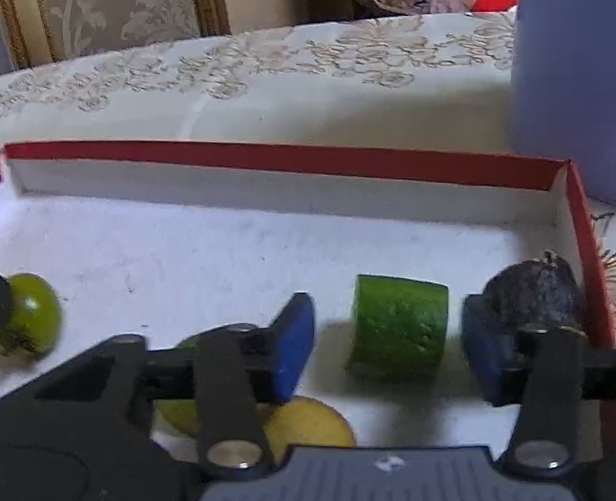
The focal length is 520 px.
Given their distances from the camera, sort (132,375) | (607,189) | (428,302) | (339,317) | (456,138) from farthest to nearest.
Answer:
(456,138), (607,189), (339,317), (428,302), (132,375)

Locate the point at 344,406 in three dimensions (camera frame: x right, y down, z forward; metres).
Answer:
(0.011, 0.052, 0.168)

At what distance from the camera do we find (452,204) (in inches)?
8.58

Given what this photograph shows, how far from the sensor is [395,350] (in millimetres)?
148

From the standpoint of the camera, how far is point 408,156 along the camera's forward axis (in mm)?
214

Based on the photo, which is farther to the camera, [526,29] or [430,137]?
[430,137]

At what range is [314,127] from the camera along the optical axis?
31.4 centimetres

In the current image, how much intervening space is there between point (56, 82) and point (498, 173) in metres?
0.440

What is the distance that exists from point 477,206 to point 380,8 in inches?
31.17

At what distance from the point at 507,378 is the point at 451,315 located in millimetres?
89

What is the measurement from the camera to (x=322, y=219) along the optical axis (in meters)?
0.238

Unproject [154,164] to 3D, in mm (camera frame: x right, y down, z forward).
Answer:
(-79, -42, 257)

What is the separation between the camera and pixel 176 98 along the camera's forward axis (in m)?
0.375

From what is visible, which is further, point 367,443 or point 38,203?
point 38,203

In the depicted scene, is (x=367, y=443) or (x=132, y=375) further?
(x=367, y=443)

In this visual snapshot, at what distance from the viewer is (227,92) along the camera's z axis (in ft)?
1.212

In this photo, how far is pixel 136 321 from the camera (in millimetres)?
210

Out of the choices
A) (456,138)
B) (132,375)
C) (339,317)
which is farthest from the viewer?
(456,138)

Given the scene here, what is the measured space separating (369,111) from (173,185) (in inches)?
5.33

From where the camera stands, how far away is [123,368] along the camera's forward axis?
0.086 meters

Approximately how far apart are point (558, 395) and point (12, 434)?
0.079 meters

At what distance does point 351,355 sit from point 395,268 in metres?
0.064

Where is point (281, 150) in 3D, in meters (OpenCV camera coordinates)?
(-0.012, -0.045, 0.232)
